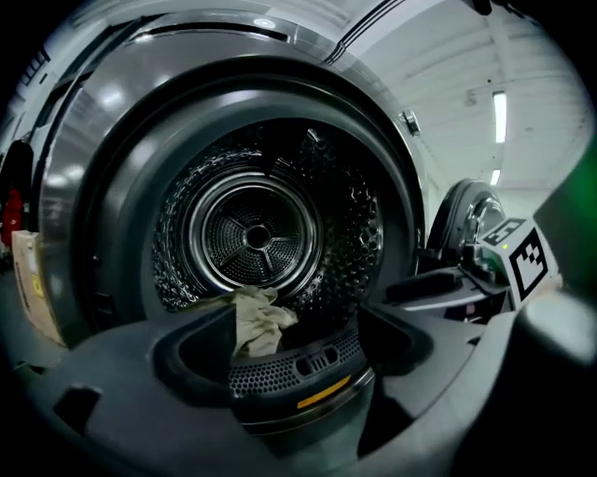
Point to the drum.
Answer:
(256, 237)

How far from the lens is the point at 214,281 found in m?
0.468

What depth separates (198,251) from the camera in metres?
0.439

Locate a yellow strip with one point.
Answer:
(325,391)

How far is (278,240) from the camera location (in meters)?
0.592

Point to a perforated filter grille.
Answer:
(279, 373)

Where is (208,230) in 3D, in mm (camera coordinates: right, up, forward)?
(-336, 27, 466)

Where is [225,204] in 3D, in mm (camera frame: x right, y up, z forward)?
(-279, 127, 487)

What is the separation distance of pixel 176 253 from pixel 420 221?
26.14 inches

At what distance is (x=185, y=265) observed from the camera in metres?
0.396

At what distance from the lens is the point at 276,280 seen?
590 millimetres

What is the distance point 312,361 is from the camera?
0.177 metres

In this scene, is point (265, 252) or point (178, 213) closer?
point (178, 213)

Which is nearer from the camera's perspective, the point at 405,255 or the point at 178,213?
the point at 405,255

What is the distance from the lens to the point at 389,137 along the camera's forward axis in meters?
0.163

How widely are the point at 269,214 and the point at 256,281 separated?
0.934ft

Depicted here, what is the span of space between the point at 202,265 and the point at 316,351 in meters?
0.466

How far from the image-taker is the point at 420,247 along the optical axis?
23.4 centimetres

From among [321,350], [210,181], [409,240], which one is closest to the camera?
[321,350]

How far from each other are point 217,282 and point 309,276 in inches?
15.02
